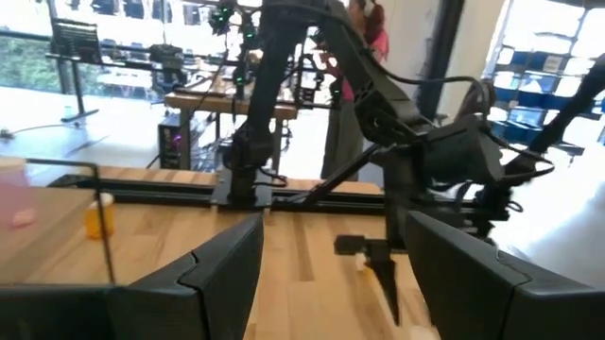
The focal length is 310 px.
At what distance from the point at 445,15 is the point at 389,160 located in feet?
1.120

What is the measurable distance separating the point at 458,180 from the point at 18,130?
165.15 inches

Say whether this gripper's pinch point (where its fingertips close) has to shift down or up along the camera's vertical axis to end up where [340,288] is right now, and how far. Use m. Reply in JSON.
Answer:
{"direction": "down", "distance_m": 0.156}

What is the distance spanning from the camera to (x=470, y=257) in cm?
7.0

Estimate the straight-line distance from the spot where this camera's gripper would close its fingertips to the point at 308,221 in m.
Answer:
0.531

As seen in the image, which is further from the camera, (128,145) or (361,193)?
(128,145)

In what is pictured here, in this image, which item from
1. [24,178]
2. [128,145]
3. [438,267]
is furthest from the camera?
[128,145]

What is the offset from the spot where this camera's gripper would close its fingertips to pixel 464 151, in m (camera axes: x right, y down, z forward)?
(0.161, -0.042, 0.218)

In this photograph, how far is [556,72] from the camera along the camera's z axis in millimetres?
3601

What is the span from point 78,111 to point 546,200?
543.1cm

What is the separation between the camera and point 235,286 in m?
0.077

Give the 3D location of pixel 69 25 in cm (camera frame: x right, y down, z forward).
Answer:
(-259.5, -161.7, 332.9)

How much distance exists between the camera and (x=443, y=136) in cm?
34.9

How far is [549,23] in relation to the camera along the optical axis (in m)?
3.555

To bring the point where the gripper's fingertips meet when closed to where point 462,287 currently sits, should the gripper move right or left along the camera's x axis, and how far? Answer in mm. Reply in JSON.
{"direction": "right", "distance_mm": 27}

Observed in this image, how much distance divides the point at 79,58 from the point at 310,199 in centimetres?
400.9

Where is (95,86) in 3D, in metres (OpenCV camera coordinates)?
(-2.631, -1.082, 3.787)

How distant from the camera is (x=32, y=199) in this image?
32.3 centimetres

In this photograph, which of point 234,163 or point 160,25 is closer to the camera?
point 234,163

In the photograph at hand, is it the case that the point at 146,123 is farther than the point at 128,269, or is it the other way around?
the point at 146,123

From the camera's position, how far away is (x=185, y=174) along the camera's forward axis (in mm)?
783

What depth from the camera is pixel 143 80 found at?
3.760 metres

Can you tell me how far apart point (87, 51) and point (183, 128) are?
2598mm

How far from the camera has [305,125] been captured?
3727 mm

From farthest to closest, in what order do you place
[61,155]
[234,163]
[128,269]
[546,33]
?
1. [546,33]
2. [61,155]
3. [234,163]
4. [128,269]

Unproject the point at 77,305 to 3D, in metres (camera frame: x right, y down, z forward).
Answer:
(-0.027, 0.016, 0.036)

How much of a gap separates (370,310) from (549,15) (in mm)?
4650
